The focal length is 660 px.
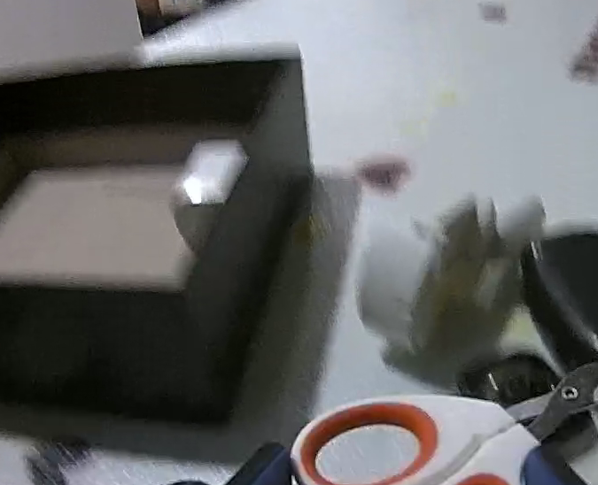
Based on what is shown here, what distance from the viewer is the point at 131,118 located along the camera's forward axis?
356 millimetres

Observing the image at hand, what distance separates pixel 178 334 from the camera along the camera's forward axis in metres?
0.200

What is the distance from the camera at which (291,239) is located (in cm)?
30.8

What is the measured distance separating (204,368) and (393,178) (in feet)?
0.565

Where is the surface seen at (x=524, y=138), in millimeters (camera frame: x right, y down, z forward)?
(128, -62, 363)

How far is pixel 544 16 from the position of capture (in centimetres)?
53.3

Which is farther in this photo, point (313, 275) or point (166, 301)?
point (313, 275)

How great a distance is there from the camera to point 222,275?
0.217 m

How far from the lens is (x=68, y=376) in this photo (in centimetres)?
22.6

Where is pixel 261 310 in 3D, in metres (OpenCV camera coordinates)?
(-0.015, 0.027, 0.266)

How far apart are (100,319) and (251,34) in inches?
15.50

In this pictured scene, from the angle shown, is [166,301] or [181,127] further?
[181,127]

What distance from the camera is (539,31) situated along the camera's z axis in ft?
1.645

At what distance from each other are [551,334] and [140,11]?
1.512 meters

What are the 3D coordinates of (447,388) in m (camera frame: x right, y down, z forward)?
(0.053, 0.053, 0.230)

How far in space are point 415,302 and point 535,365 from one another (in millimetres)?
50

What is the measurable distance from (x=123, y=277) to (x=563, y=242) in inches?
7.62

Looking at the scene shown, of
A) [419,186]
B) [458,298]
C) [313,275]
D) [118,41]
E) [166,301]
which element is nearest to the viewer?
[166,301]

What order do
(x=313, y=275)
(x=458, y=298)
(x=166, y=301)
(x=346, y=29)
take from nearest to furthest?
(x=166, y=301) < (x=458, y=298) < (x=313, y=275) < (x=346, y=29)

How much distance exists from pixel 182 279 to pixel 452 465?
9.5cm

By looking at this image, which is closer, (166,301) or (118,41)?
(166,301)

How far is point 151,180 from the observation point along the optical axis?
363 millimetres

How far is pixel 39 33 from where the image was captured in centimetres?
123.1
